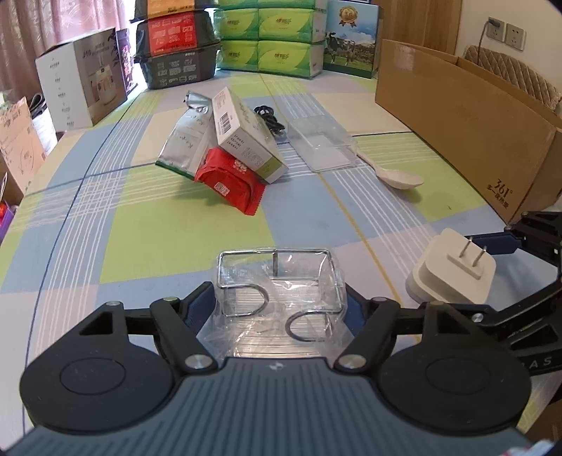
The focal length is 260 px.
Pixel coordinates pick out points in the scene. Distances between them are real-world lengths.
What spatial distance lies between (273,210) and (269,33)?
0.48 metres

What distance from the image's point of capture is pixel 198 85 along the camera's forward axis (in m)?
0.51

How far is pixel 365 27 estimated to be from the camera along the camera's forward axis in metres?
0.47

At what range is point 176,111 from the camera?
1.327 feet

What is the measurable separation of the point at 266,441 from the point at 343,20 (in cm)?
71.2

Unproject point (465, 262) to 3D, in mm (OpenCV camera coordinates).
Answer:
(132, 28, 146)

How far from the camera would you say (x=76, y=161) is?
30.5cm

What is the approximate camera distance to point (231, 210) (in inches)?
9.09

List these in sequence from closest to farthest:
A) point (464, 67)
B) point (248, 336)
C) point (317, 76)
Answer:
point (248, 336) → point (464, 67) → point (317, 76)

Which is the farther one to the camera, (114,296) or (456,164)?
(456,164)

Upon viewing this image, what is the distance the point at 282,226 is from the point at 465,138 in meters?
0.26

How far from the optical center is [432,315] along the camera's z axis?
0.253 ft

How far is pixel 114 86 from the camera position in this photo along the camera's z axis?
0.42 metres

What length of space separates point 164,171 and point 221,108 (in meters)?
0.10

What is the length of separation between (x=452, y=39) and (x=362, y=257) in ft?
3.56

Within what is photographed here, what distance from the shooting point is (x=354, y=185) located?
0.26 m

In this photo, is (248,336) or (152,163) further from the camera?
(152,163)

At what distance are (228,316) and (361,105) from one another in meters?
0.43

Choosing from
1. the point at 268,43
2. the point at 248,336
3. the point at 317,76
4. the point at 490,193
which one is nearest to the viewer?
the point at 248,336

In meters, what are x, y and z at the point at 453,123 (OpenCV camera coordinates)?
(0.231, -0.130, 0.265)

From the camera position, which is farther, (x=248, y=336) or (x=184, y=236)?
(x=184, y=236)

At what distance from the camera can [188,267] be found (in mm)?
187

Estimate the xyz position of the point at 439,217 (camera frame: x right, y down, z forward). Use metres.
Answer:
(0.163, -0.006, 0.224)
